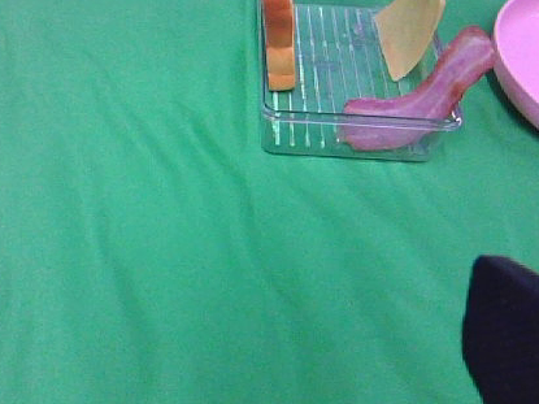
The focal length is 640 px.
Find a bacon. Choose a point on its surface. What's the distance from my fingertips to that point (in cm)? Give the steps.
Where the fingertips would meet: at (206, 304), depth ≈ 12.1 cm
Bacon: at (466, 60), depth ≈ 43.0 cm
Ahead = object depth - fingertip depth = 43.0 - 12.1 = 30.9 cm
Right of the fingertips ≈ 17.4 cm
Down from the fingertips ≈ -8.2 cm
Distance = √(ahead² + right² + down²) = √(30.9² + 17.4² + (-8.2)²) = 36.4 cm
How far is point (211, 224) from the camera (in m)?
0.42
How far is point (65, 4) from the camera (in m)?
0.56
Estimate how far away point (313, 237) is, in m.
0.42
